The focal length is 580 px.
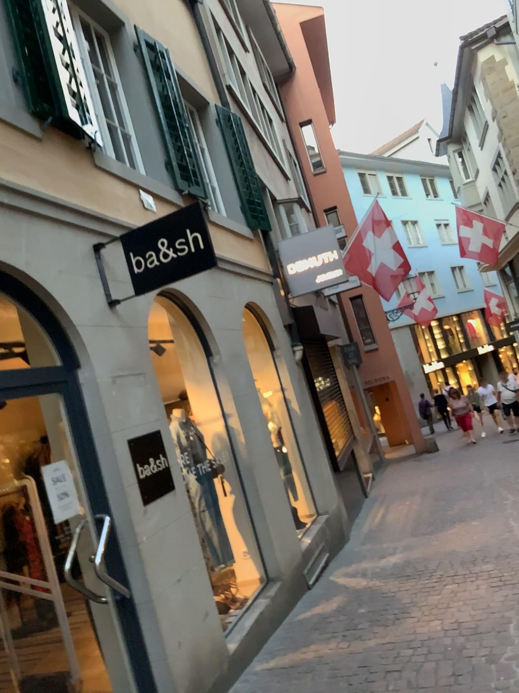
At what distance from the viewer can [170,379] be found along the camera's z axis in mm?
4496

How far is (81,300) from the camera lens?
341cm

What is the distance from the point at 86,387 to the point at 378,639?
8.20 feet

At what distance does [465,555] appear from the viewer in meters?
4.97

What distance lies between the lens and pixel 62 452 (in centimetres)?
334

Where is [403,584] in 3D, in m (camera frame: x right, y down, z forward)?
(1.16, 1.97, 4.65)

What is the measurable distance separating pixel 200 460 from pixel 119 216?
2074mm

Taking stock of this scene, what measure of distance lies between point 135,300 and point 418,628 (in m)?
2.90

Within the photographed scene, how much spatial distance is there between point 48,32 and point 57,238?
1.46 metres

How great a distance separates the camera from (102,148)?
4.26 meters

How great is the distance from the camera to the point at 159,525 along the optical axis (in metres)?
3.50

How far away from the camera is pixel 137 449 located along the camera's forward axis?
3.52 meters

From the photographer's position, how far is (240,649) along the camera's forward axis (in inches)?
159

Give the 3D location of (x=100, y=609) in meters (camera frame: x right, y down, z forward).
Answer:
(-0.92, 1.56, 3.35)

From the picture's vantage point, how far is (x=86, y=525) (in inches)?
128

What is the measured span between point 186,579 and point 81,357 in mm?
1543

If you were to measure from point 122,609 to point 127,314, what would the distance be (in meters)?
1.79

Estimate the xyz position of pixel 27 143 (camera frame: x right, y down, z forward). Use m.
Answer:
(-1.34, -1.13, 3.36)
